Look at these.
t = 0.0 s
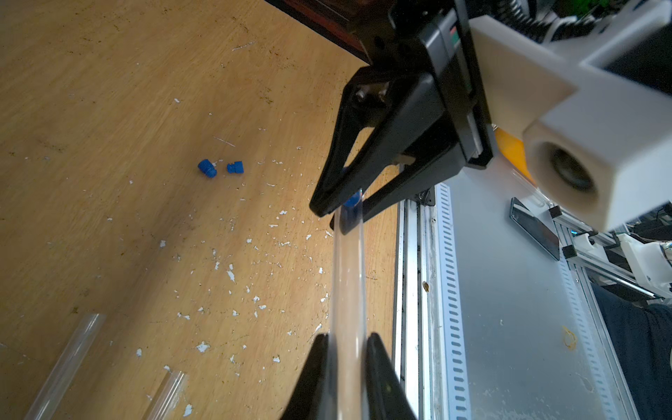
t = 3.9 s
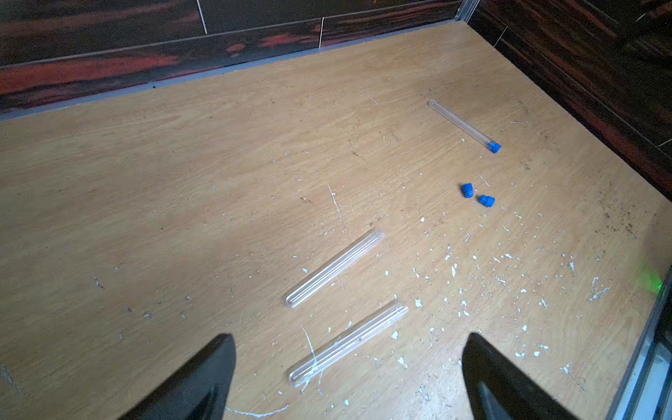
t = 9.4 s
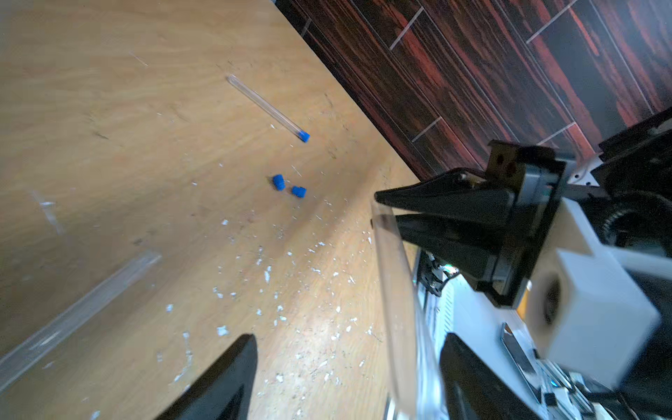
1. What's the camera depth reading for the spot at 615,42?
49.7 cm, roughly.
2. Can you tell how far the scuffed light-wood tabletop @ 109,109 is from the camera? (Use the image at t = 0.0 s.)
It's about 30.4 cm away.
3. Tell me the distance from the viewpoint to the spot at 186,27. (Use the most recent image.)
Roughly 40.0 cm from the viewpoint.
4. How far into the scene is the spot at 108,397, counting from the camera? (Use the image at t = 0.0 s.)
20.7 cm.
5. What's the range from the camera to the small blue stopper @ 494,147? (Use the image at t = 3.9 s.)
46.1 cm from the camera.
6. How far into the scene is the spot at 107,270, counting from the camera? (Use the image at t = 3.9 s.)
Roughly 25.3 cm.
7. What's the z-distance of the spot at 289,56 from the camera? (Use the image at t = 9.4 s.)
Roughly 58.2 cm.
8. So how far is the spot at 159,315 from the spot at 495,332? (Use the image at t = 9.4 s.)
That's roughly 71.9 cm.
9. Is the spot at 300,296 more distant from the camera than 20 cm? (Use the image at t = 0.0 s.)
yep
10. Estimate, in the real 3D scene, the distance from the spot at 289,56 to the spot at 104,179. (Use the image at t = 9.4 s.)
Around 49.0 cm, point to point.
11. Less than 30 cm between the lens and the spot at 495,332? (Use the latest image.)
nope
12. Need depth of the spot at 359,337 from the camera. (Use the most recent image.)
Maybe 35.0 cm.
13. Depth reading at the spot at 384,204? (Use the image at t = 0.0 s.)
Close to 13.6 cm.
